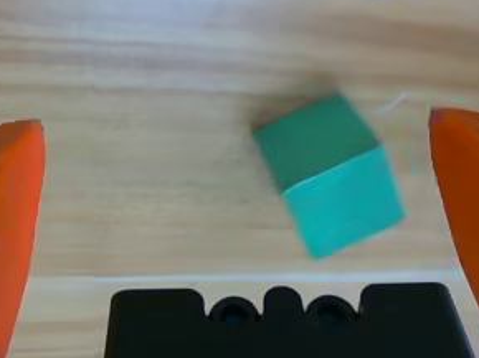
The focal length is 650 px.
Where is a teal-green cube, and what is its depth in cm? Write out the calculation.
Location: (326, 159)
Edge pixels: (303, 109), (365, 238)
Size in pixels = sqrt((365 - 303)^2 + (238 - 109)^2) = 143 px
Real size ≈ 5.5 cm
Depth = focal length * real size / size in pixels = 650 * 5.5 / 143 = 25.0 cm
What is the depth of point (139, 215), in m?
0.275
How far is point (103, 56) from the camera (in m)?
0.235
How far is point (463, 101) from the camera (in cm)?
27.7
